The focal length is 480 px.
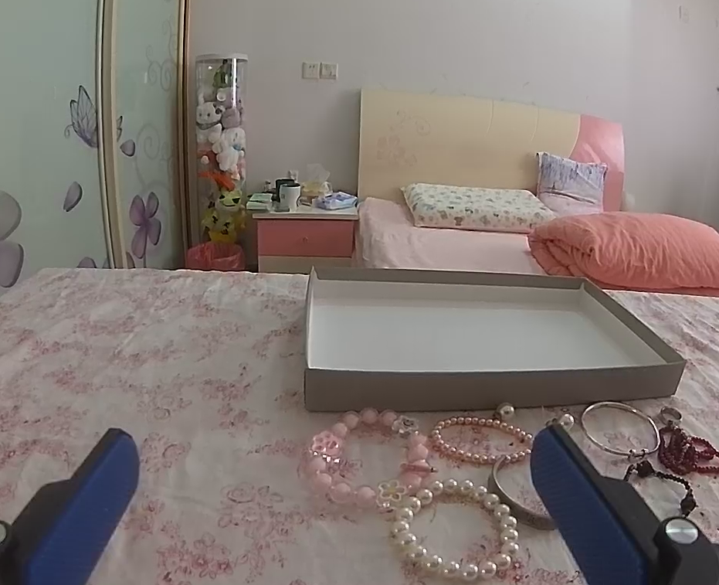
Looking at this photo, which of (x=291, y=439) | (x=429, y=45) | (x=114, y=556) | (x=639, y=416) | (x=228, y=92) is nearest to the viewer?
(x=114, y=556)

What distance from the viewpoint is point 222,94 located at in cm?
197.2

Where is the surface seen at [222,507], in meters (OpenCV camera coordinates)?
(-0.074, 0.118, 0.235)

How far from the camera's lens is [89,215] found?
134.5cm

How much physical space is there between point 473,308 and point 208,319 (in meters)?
0.275

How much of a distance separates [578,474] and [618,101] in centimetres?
286.0

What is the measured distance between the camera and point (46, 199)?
42.64 inches

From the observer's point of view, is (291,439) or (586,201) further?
(586,201)

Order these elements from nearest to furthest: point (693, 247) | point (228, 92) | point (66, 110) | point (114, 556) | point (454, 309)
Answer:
point (114, 556)
point (454, 309)
point (66, 110)
point (693, 247)
point (228, 92)

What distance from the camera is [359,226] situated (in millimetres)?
2074

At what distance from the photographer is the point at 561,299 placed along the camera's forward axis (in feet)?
1.722

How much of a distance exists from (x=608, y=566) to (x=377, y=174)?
2.301 m

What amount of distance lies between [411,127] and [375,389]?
210.9 centimetres

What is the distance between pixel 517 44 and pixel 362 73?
84.5 centimetres

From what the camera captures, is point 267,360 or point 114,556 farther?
point 267,360

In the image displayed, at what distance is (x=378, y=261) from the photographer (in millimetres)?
1621

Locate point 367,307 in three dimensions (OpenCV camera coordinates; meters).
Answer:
(0.008, 0.016, 0.488)

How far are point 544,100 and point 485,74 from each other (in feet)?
1.166

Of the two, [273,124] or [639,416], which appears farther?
[273,124]

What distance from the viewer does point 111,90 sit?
1.323m

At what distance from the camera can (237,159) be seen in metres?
2.113

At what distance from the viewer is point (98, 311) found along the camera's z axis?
0.444 metres

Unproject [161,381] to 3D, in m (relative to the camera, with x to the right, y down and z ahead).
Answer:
(-0.154, 0.069, 0.343)
